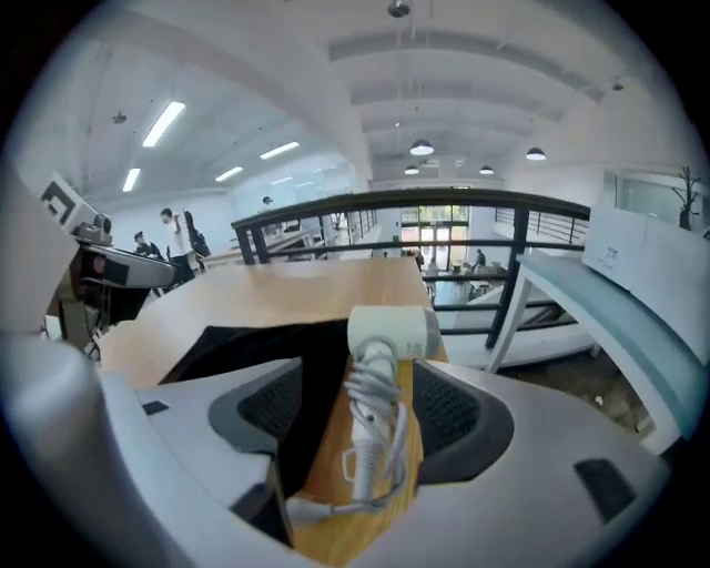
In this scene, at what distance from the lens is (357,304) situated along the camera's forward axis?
1.218 ft

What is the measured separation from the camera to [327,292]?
44.1cm

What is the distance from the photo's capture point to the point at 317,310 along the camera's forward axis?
1.203 ft

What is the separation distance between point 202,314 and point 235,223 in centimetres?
72.3

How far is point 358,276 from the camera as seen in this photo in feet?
1.714

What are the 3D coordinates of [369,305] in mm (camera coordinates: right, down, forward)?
(35, 56, 364)

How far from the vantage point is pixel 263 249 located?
3.095 ft

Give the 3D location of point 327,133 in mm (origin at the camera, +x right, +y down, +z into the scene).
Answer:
(-408, -2272, 2085)

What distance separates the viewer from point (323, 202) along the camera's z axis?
72.8cm

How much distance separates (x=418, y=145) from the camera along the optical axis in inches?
112.50

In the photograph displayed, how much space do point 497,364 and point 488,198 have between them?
0.903 meters

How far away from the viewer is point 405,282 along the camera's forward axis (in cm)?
45.2

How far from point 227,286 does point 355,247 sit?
1.983ft

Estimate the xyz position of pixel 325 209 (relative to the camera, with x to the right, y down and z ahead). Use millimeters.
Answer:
(-132, -329, 732)

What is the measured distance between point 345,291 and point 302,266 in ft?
1.089

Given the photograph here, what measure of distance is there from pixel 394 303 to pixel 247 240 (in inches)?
41.00

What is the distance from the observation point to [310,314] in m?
0.352
